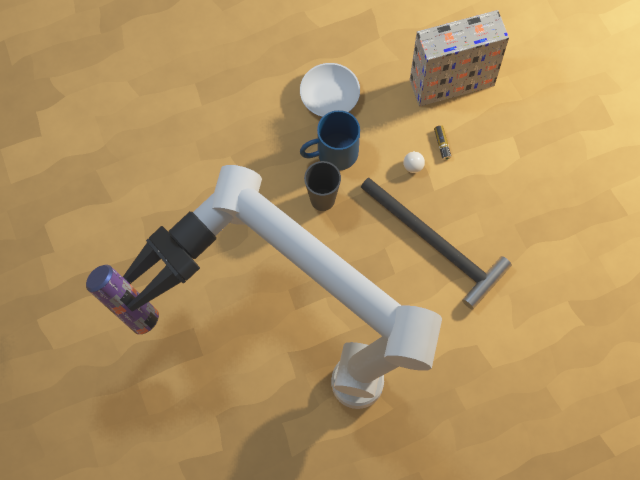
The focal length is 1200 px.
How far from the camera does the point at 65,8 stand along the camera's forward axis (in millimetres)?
2372

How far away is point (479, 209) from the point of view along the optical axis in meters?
2.232

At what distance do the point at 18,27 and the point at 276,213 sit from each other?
795mm

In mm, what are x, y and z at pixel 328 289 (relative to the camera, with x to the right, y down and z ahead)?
(13, 75, 1818)

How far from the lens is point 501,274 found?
216.9 cm

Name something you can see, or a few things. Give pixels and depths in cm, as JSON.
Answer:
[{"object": "battery", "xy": [442, 142], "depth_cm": 225.7}, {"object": "box", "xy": [458, 57], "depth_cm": 214.5}]

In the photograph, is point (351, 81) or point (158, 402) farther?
point (351, 81)

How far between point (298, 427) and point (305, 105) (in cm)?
60.9

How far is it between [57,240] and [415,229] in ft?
2.171

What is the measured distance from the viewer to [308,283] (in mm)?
2187

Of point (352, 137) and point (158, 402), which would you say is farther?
point (352, 137)

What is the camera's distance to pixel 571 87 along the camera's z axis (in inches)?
91.03

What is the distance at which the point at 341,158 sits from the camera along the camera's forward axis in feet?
7.227

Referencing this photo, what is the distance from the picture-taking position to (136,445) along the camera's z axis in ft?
6.867

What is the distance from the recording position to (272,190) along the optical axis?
2.246 meters

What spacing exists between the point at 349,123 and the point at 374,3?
11.82 inches

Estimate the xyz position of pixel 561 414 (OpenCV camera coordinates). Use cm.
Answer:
(42.5, 30.7, 210.8)

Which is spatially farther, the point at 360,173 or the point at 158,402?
the point at 360,173
